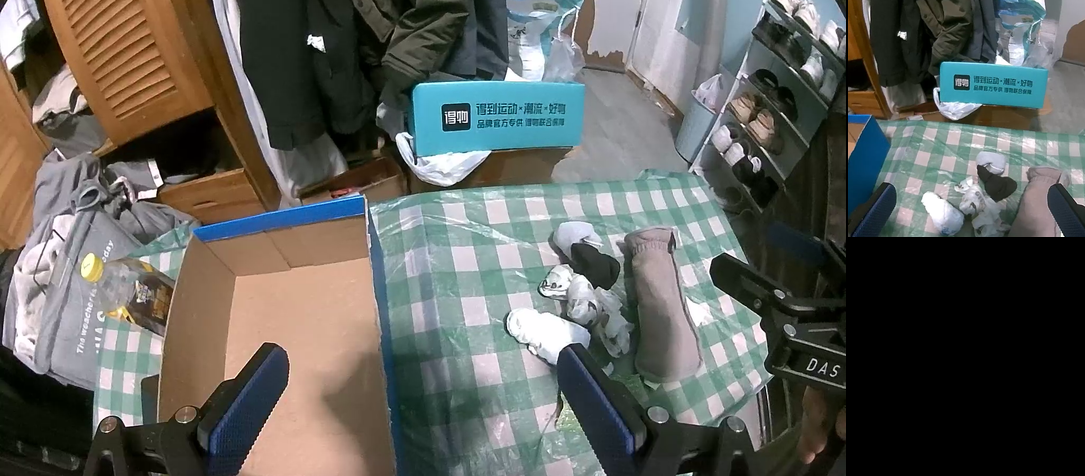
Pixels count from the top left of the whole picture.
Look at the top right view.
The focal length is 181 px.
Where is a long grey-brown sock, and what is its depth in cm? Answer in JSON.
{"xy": [1034, 226], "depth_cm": 27.4}
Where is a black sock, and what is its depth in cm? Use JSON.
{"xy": [997, 185], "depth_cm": 32.8}
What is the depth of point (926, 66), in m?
0.627
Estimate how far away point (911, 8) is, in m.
0.476
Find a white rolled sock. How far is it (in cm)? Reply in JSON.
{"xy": [945, 213], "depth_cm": 29.2}
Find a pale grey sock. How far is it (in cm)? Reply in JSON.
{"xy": [993, 162], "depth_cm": 34.6}
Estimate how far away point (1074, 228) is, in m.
0.068
